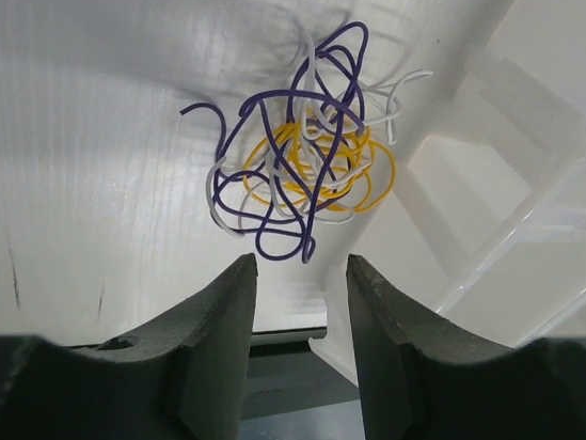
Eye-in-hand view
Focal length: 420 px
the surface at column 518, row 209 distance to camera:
16.1 centimetres
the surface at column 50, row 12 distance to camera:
13.6 centimetres
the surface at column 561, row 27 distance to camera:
15.3 centimetres
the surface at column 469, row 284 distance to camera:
18.7 centimetres
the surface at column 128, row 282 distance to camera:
24.3 centimetres
